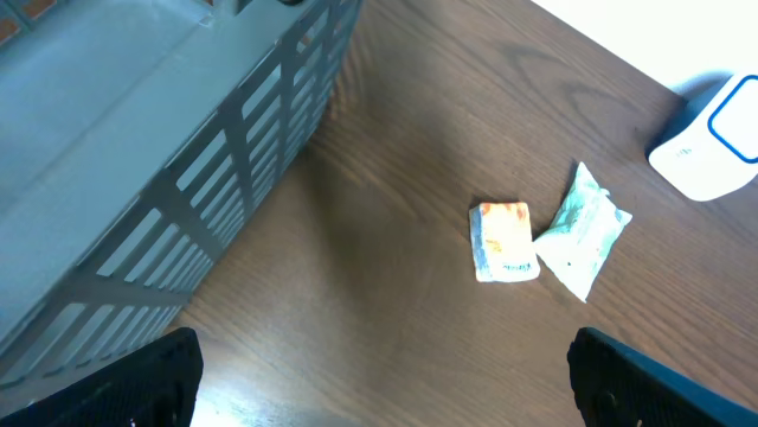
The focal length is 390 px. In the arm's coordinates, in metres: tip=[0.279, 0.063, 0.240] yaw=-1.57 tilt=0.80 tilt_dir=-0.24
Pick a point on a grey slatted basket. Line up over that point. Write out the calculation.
Grey slatted basket: at (120, 294)
Spot straight below the gripper: (310, 343)
Gap right in the image ≈ -0.090 m
Gap up in the image ≈ 0.019 m
Image right, in the arm's axes = (cos(yaw), sin(yaw)) = (cos(-1.57), sin(-1.57)) = (0.001, -1.000)
Image up, in the arm's axes = (-sin(yaw), cos(yaw)) = (1.000, 0.001)
Move = gap right × image right + gap up × image up = -0.090 × (0.001, -1.000) + 0.019 × (1.000, 0.001) = (0.019, 0.090) m
New position = tip + move = (0.279, 0.063) + (0.019, 0.090) = (0.298, 0.153) m
Length of the move = √(0.019² + 0.090²) = 0.092 m
Lined up before the move (within 0.02 m)? 0.092 ≥ 0.02, so no
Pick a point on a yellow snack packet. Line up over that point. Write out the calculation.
Yellow snack packet: at (506, 262)
Spot straight below the gripper: (310, 343)
Gap right in the image ≈ 0.175 m
Gap up in the image ≈ 0.074 m
Image right, in the arm's axes = (cos(yaw), sin(yaw)) = (cos(-1.57), sin(-1.57)) = (0.001, -1.000)
Image up, in the arm's axes = (-sin(yaw), cos(yaw)) = (1.000, 0.001)
Move = gap right × image right + gap up × image up = 0.175 × (0.001, -1.000) + 0.074 × (1.000, 0.001) = (0.074, -0.175) m
New position = tip + move = (0.279, 0.063) + (0.074, -0.175) = (0.353, -0.112) m
Length of the move = √(0.074² + (-0.175)²) = 0.190 m
Lined up before the move (within 0.02 m)? 0.190 ≥ 0.02, so no
